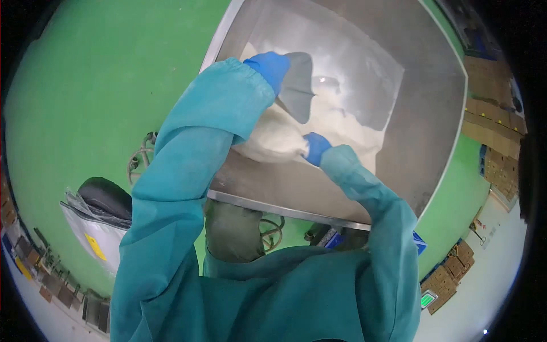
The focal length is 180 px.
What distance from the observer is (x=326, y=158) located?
1.302ft

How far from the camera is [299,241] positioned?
103.4 centimetres

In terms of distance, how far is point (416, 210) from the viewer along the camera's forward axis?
1.467 feet

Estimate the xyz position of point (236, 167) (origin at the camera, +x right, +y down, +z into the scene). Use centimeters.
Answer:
(-6.5, -2.8, 42.6)

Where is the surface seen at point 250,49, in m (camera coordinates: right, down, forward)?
(-0.045, -0.453, 0.495)

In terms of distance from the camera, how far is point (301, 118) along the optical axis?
1.122 ft

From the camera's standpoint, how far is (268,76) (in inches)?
8.95

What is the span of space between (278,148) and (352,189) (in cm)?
20.1

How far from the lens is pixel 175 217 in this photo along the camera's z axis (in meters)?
0.205

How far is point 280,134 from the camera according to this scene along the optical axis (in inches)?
15.95

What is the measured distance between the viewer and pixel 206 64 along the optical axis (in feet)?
0.657

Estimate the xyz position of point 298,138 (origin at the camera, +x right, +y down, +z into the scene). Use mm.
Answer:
(88, -101, 433)

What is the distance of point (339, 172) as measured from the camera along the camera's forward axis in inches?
15.19
